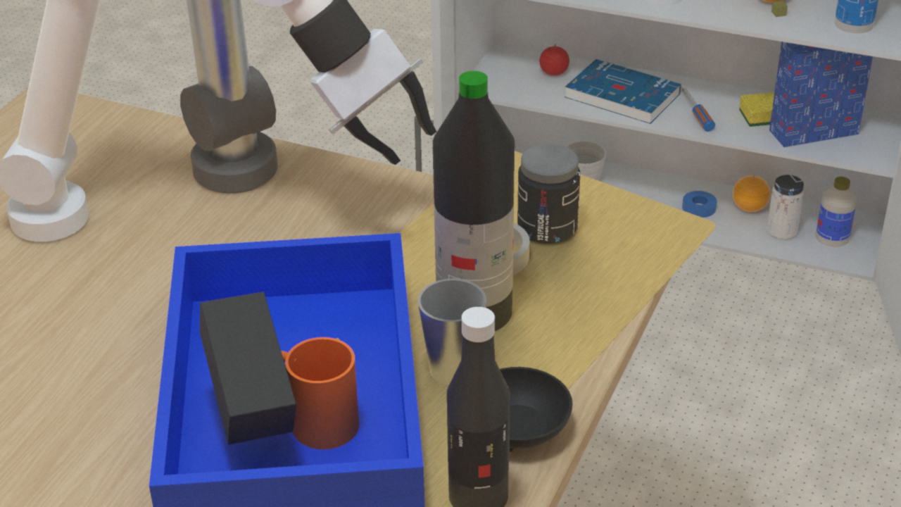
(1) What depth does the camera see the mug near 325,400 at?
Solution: 1.48 meters.
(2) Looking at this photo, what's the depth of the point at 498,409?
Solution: 1.37 meters.
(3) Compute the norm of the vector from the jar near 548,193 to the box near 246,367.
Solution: 0.48 meters.
